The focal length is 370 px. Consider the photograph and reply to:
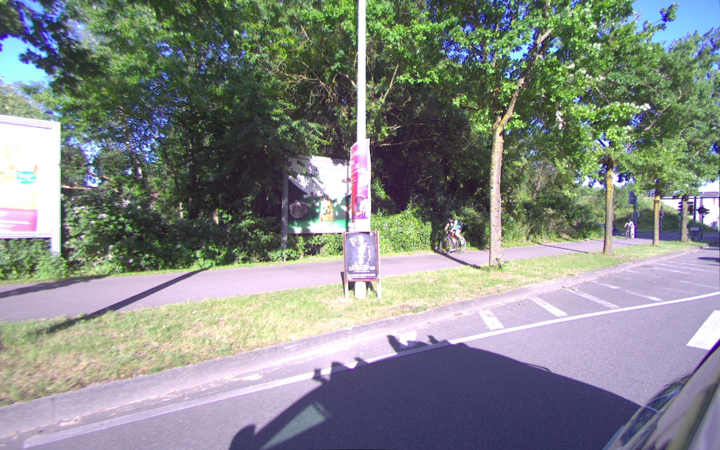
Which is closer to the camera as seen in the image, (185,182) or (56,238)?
(56,238)

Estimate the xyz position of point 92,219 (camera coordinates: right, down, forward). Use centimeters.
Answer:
(-672, -3, 950)

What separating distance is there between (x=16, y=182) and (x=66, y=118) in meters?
2.64

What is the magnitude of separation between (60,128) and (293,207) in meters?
7.41

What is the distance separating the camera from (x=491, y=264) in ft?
33.0

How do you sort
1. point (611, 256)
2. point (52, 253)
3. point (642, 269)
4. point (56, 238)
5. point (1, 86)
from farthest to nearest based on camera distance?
point (611, 256) → point (642, 269) → point (56, 238) → point (52, 253) → point (1, 86)

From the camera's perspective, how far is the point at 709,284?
9254 mm

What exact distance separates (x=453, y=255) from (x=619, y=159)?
31.3ft

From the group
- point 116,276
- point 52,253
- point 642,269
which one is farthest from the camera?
point 642,269

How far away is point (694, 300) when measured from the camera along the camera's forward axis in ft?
23.7

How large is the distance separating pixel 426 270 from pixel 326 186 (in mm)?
6012

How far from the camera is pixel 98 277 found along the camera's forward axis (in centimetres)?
801

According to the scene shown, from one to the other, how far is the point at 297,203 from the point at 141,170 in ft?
30.6

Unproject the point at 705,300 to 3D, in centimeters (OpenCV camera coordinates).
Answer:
(686, 150, 729)

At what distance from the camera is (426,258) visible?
43.0 ft

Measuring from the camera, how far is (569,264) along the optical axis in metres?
12.0

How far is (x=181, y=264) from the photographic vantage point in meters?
10.9

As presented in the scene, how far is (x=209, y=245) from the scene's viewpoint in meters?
11.0

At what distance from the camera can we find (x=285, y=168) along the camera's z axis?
37.1ft

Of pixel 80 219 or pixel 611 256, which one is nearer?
pixel 80 219

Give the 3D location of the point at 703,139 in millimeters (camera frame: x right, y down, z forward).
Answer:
(23505, -5260, 25132)

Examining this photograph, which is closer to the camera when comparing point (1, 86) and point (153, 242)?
point (1, 86)

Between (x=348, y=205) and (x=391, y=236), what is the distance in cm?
235
